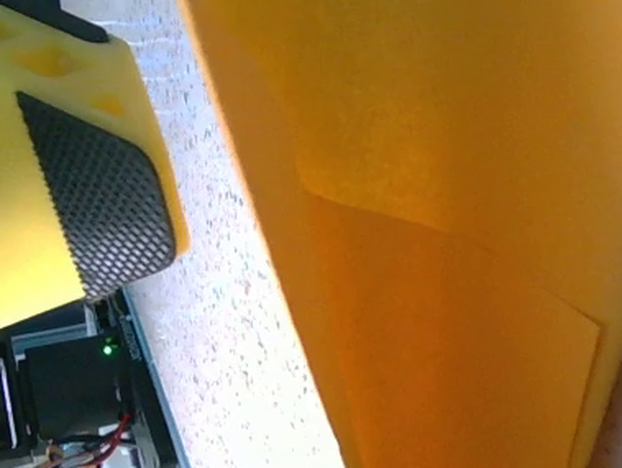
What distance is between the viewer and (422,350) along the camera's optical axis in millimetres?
88

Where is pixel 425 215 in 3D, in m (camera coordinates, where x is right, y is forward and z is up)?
(0.015, 0.085, 0.002)

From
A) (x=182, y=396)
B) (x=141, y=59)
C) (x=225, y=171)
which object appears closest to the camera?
(x=225, y=171)

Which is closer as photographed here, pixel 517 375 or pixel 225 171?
pixel 517 375

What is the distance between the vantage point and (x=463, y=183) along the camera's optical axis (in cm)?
7.9

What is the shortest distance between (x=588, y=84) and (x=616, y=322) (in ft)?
0.085

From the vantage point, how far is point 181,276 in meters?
0.282

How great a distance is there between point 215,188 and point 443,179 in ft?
0.465

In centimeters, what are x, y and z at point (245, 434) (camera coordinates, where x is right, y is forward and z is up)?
(-2.3, 22.6, -7.1)

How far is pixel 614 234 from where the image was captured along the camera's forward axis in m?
0.066

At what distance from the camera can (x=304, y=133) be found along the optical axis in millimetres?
93

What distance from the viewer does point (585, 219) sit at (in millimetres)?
68

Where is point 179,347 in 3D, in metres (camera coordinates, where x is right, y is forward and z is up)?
(-0.062, 0.308, -0.054)

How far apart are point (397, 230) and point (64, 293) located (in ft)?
0.159

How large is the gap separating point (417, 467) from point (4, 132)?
0.072 meters

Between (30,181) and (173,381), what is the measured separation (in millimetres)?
269

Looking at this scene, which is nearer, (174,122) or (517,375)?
(517,375)

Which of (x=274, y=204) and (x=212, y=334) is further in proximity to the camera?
(x=212, y=334)

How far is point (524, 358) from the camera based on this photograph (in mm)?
77

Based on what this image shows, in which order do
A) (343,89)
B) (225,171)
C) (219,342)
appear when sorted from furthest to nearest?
(219,342) > (225,171) > (343,89)

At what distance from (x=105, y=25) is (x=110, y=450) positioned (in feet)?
0.847

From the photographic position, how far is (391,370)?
9.0 cm

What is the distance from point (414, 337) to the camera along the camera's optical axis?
89mm
